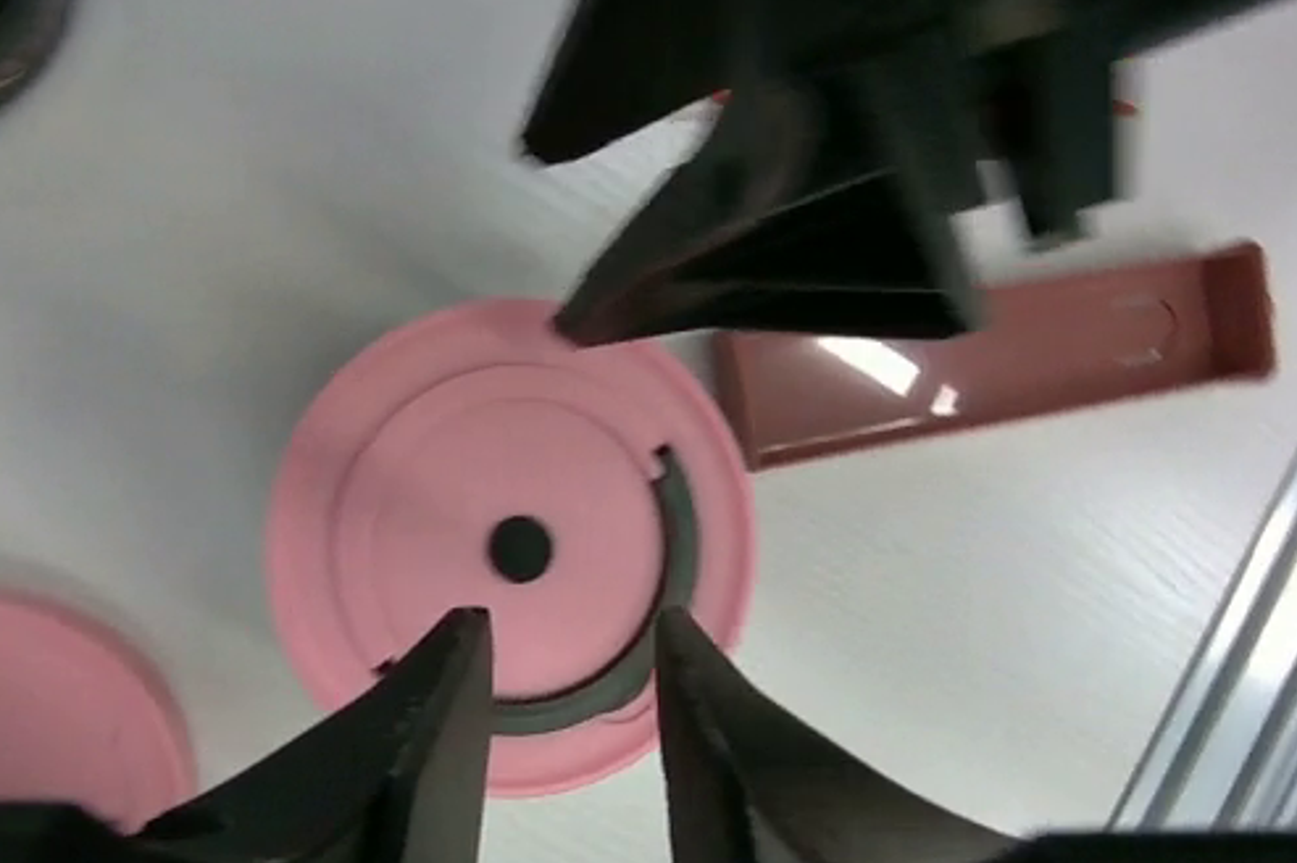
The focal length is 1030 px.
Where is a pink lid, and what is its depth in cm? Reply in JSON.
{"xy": [482, 461], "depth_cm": 24.8}
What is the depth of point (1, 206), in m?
0.287
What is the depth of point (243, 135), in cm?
30.1
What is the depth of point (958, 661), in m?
0.364
